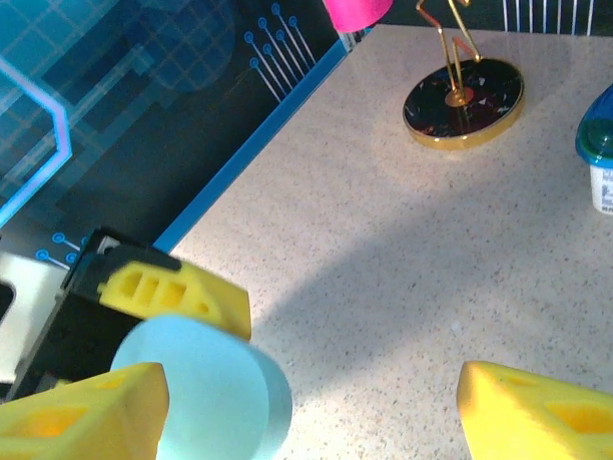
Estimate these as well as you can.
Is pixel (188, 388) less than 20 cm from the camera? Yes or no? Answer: Yes.
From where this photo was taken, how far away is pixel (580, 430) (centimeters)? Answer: 7.1
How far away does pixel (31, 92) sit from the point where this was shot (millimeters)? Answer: 530
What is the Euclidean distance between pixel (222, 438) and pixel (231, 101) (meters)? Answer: 0.686
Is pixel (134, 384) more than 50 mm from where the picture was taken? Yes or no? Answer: Yes.
